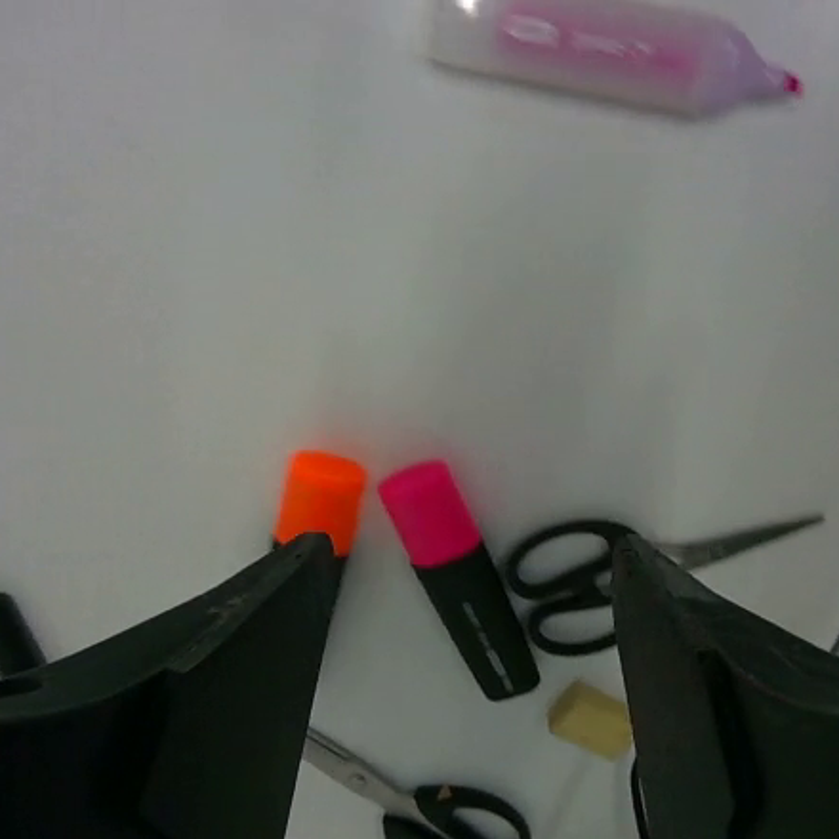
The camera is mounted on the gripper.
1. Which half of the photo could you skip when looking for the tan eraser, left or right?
left
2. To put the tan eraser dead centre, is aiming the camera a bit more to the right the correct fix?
yes
